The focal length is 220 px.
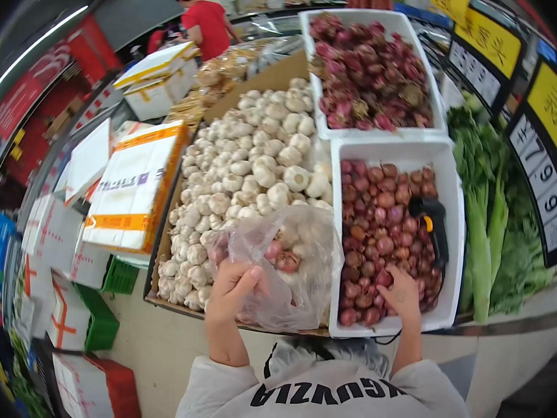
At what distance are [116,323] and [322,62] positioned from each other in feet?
7.280

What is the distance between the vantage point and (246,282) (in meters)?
0.239

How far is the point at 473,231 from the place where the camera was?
13.89 inches

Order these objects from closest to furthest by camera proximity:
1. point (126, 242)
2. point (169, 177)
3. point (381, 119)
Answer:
1. point (381, 119)
2. point (126, 242)
3. point (169, 177)

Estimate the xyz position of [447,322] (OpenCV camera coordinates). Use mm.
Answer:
(360, 239, 299)

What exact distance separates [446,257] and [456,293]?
87mm

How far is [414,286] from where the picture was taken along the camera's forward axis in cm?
34.0

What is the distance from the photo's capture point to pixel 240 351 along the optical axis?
1.048 feet

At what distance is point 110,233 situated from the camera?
1.961ft

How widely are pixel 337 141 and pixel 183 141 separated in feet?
2.100

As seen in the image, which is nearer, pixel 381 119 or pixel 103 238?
pixel 381 119

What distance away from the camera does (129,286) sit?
1459 mm

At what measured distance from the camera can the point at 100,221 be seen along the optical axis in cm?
62.8

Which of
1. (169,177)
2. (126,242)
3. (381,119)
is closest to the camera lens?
(381,119)

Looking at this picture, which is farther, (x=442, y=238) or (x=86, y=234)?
(x=86, y=234)

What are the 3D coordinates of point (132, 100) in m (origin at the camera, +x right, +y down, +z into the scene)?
(-1.059, -0.795, 1.147)

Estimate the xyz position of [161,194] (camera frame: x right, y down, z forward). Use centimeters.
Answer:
(-40.8, -5.1, 66.8)

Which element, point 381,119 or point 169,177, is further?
point 169,177

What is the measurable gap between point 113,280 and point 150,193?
4.157 ft

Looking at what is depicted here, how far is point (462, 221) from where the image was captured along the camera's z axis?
31.9 cm

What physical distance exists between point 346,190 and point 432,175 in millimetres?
233

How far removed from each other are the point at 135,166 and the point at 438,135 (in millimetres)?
992

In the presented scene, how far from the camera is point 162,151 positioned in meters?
0.716
